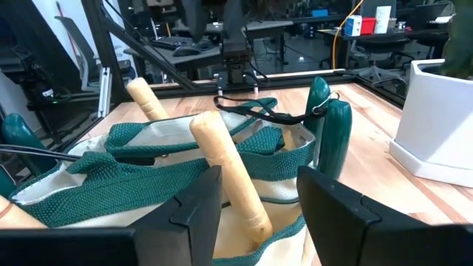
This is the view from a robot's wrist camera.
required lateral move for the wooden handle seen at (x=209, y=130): left
